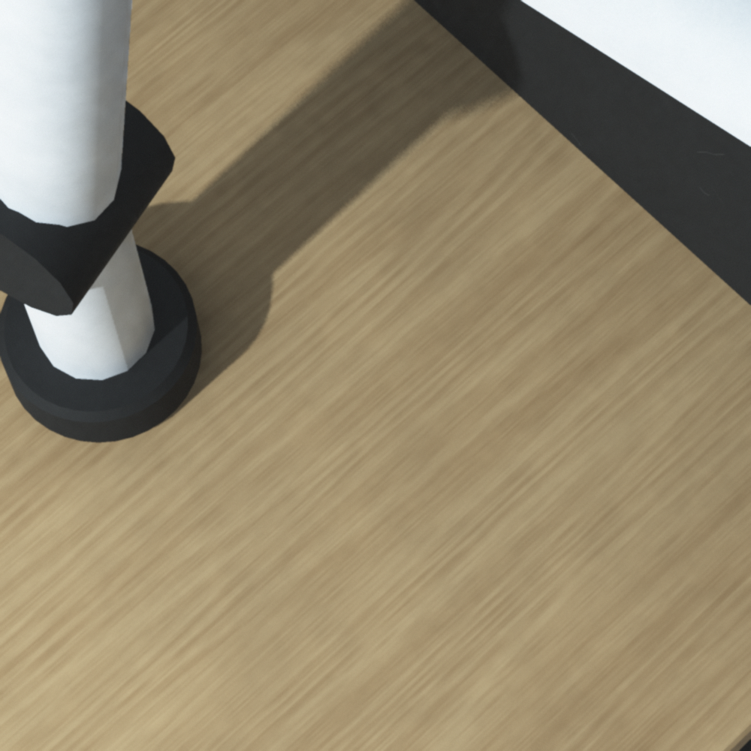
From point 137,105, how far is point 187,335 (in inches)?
6.03

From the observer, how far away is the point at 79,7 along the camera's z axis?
34.47 inches

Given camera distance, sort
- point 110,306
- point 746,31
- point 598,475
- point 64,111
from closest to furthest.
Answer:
point 746,31, point 64,111, point 110,306, point 598,475

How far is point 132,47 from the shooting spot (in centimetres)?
134.2

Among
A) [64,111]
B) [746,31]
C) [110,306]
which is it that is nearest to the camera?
[746,31]

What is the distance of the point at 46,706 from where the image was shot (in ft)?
3.962

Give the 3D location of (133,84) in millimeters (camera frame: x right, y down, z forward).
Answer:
(-126, -152, 1334)

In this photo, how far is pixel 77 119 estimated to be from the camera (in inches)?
38.13

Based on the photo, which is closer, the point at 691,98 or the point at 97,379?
the point at 691,98

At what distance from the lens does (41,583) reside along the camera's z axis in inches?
48.46

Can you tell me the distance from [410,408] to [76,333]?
6.99 inches

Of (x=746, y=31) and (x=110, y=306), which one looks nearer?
(x=746, y=31)

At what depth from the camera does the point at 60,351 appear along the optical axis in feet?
3.962

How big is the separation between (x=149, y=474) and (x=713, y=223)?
0.300 metres

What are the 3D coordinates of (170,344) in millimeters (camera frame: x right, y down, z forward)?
(-99, -15, 1239)

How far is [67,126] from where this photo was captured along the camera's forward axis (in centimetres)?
97.0

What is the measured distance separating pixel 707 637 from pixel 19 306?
368 millimetres

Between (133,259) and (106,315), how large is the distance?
0.030 metres

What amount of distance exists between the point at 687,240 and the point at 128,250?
298 millimetres

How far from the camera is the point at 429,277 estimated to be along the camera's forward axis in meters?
1.287

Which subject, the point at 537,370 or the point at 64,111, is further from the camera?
the point at 537,370

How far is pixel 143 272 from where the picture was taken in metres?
1.254

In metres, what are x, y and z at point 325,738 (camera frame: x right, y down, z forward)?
(-0.023, 0.170, 1.198)
